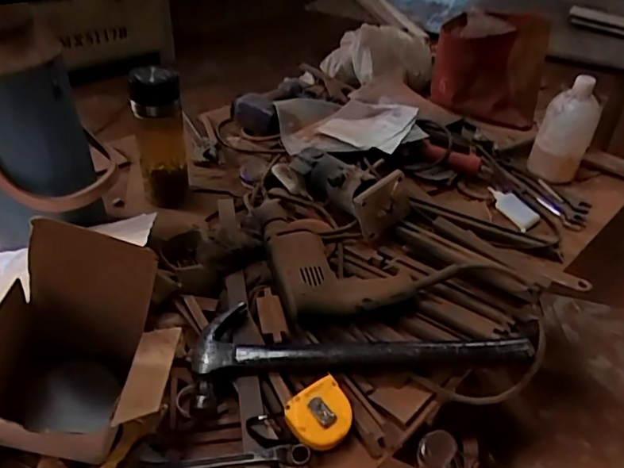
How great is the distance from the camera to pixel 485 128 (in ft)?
3.605

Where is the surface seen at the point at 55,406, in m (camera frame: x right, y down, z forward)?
(-0.268, 0.180, 0.529)

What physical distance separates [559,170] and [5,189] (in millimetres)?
984

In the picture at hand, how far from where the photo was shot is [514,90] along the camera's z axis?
1.120 metres

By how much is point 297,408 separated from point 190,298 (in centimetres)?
22.2

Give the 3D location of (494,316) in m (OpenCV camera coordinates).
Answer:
(0.245, 0.110, 0.677)

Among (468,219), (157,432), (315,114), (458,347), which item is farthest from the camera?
(315,114)

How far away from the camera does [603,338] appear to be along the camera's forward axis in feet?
5.456

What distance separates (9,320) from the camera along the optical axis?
1.599 feet

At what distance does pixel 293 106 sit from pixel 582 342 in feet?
4.035

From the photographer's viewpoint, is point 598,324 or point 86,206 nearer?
point 86,206

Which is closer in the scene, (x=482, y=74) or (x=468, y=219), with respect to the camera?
(x=468, y=219)

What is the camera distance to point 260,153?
99.0 cm

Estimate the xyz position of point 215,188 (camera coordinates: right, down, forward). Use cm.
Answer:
(-17.4, -8.2, 91.4)

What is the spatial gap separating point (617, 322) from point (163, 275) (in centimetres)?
162.7

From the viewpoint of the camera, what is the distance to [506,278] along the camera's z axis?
66.3 cm

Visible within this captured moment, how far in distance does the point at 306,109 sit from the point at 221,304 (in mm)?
494

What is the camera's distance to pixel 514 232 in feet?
2.862

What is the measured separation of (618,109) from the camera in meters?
1.479

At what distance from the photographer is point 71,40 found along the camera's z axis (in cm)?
208.7

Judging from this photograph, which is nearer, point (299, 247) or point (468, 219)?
point (299, 247)

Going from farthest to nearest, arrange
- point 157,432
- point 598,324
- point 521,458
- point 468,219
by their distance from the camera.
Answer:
point 598,324 > point 521,458 > point 468,219 > point 157,432

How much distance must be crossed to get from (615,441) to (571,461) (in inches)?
7.11
